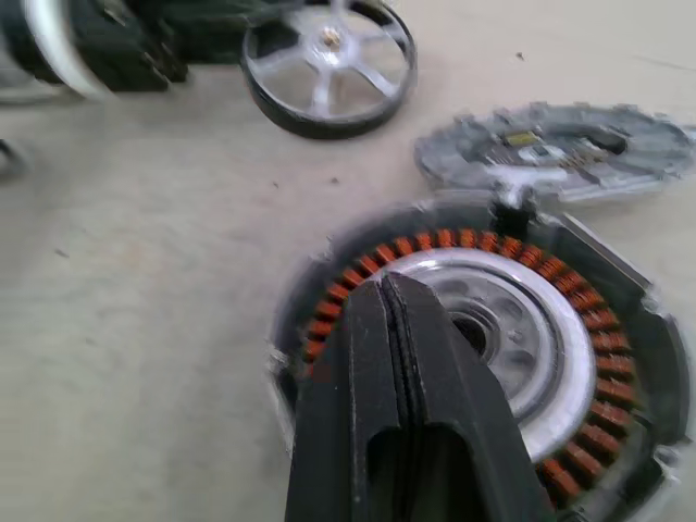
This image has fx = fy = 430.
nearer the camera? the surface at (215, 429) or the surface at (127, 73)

The surface at (215, 429).

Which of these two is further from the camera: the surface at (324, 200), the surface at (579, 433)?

The surface at (324, 200).

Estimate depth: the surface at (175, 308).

Approx. 158 millimeters.

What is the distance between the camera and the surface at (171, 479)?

Approx. 119 millimeters.

